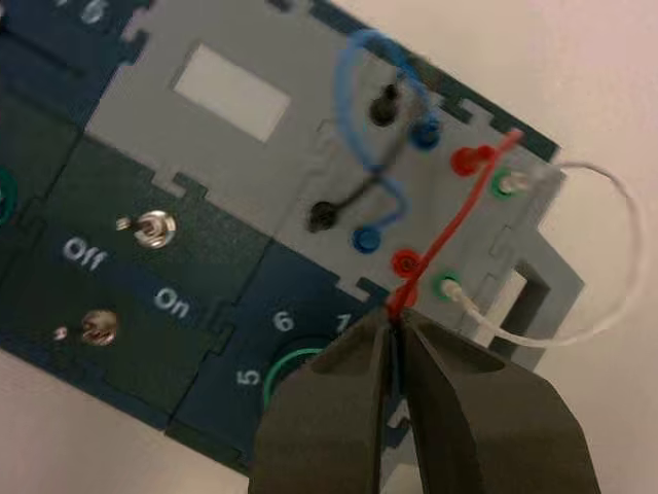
What distance is the point at column 25, row 271 from the camera at? Measure in centimeters.
Answer: 21.4 cm or so.
Is the point at column 55, row 307 further away from the camera than the point at column 626, row 202? True or false?
Answer: false
What's the 3D distance the point at column 344, row 173 to the point at column 55, row 307? Measure in centimeters.
Answer: That's roughly 15.0 cm.
how far away is the point at column 446, row 401 from the camera in this shot
Measure in centimeters.
Answer: Approximately 7.9 cm.
Tell me the distance from the camera to the point at column 508, row 392. Measure in centimeters.
Answer: The depth is 7.6 cm.
Estimate how far the point at column 508, row 392 lies from the point at column 446, row 401 in the physical scene. Measure in centimeters.
Answer: I get 1.1 cm.
Measure the point at column 326, row 328 to the point at column 25, row 271, straight line. Measure in centimeters.
Answer: They're about 14.3 cm apart.
distance camera the point at column 326, row 328
Measure in centimeters.
Answer: Around 21.2 cm.
